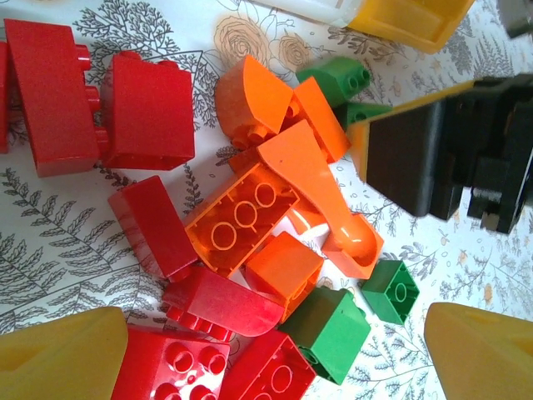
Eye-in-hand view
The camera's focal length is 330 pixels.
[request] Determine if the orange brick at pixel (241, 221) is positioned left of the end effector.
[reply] yep
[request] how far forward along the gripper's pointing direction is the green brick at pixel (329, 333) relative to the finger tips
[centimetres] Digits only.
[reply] 5.4
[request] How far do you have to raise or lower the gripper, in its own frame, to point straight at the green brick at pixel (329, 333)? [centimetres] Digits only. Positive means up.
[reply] -6.6
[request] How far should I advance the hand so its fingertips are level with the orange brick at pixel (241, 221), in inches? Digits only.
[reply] 2.8
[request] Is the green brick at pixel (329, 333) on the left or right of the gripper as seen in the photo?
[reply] right
